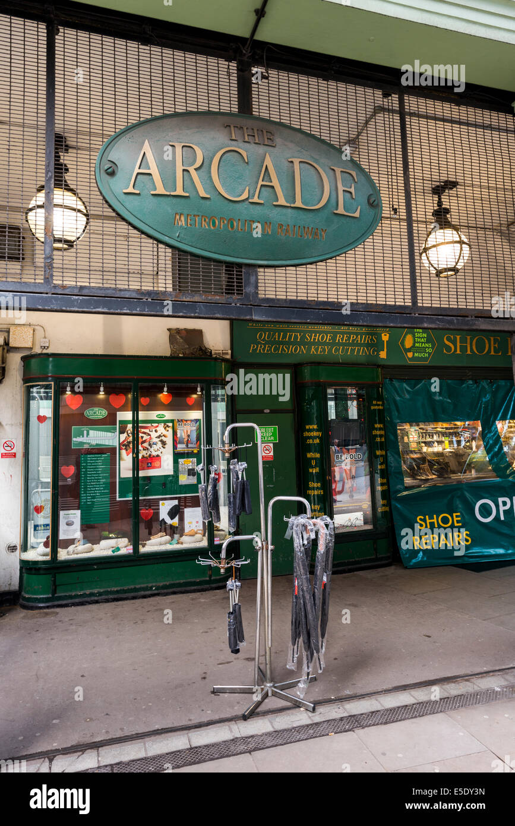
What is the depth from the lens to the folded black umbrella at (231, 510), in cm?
395.5
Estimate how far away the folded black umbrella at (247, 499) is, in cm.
390.4
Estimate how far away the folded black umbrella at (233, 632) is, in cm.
343.4
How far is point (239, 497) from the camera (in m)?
3.863
